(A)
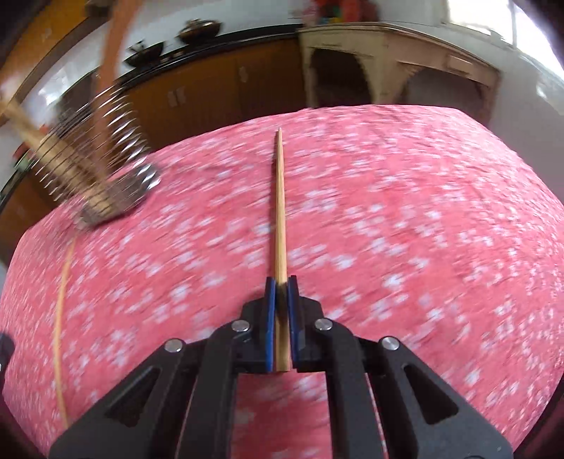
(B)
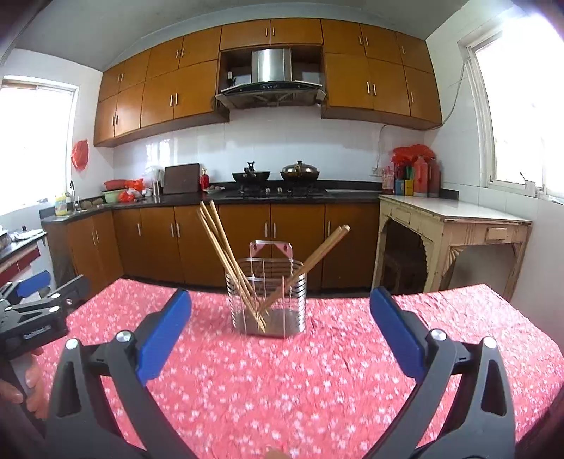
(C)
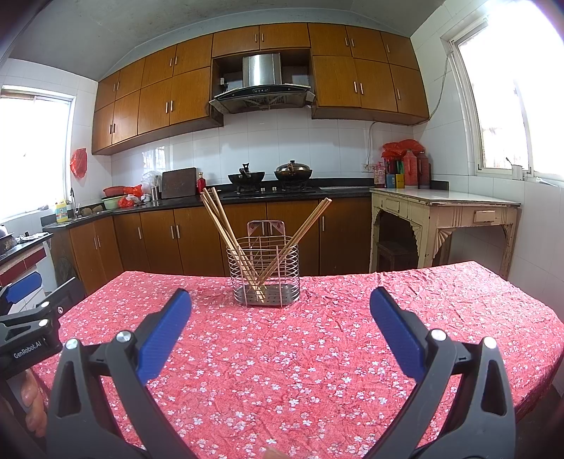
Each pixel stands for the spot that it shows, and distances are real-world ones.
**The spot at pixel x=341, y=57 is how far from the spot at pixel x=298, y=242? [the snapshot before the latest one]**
Looks like 59.1 inches.

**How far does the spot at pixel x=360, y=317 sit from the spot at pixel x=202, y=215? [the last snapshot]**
53.9 inches

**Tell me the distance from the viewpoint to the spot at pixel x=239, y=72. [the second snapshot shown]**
Roughly 64.5 inches.

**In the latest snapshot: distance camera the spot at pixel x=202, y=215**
It's roughly 58.8 inches from the lens.

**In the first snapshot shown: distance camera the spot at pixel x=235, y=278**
I'd estimate 5.2 inches.

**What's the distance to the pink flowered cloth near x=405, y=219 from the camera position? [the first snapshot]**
Roughly 5.7 inches from the viewpoint.

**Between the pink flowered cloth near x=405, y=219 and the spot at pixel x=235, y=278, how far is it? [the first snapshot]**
The distance is about 5.1 inches.

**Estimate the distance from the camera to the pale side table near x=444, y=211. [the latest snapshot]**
26.5 inches, roughly.

